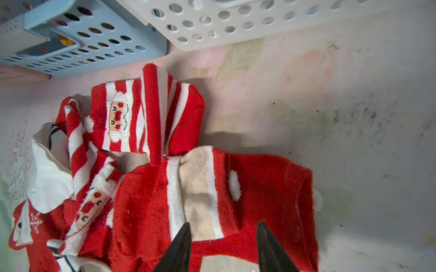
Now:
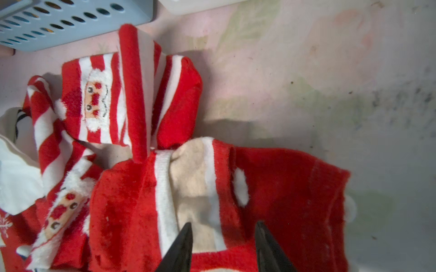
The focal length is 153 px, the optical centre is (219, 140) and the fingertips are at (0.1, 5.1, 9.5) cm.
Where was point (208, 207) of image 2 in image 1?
[208, 201]
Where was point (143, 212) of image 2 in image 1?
[157, 206]
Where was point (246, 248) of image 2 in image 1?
[240, 237]
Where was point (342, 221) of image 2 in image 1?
[312, 210]
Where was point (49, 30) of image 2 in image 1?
[84, 63]
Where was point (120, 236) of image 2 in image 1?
[137, 228]
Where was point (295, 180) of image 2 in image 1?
[275, 178]
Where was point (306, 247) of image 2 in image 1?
[284, 230]
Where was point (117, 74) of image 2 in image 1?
[139, 97]
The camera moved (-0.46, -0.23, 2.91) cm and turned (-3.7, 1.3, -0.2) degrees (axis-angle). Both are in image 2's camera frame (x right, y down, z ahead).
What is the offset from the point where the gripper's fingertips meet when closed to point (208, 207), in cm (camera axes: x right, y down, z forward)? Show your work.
Match in image 1: (208, 201)
Lens distortion: small
Corrected for the turn = (208, 201) rotated by (3.7, -1.3, 0.2) degrees = (205, 190)
Parallax in y = 190 − 207 = -17 px
Pixels from centre = 190 − 140 = 50 px
Depth = (focal length × move down − pixels from centre × move ahead) ÷ parallax = (153 × (-0.23) − 50 × 2.91) ÷ (-17) = (-35.19 − 145.5) ÷ (-17) = -180.69 ÷ (-17) = 10.6 cm
Right of the camera ≈ -0.8 cm
Down from the camera ≈ 4.3 cm
Offset = (right, down, depth) − fingertips = (-0.8, 4.3, 10.6) − (0.1, 5.1, 9.5) = (-0.9, -0.8, 1.1) cm
If I closed now, would that point be between the fingertips? maybe
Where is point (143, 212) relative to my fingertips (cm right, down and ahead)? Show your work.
Match in image 1: (157, 206)
Lens distortion: small
Corrected for the turn = (157, 206) rotated by (3.7, -1.3, 0.2) degrees = (154, 195)
Parallax in y = 195 − 212 = -17 px
Pixels from centre = 195 − 140 = 55 px
Depth = (focal length × move down − pixels from centre × move ahead) ÷ parallax = (153 × (-0.23) − 55 × 2.91) ÷ (-17) = (-35.19 − 160.05) ÷ (-17) = -195.24 ÷ (-17) = 11.5 cm
Right of the camera ≈ -5.7 cm
Down from the camera ≈ 5.1 cm
Offset = (right, down, depth) − fingertips = (-5.7, 5.1, 11.5) − (0.1, 5.1, 9.5) = (-5.8, 0.0, 2.0) cm
If I closed now, would that point be between the fingertips? no
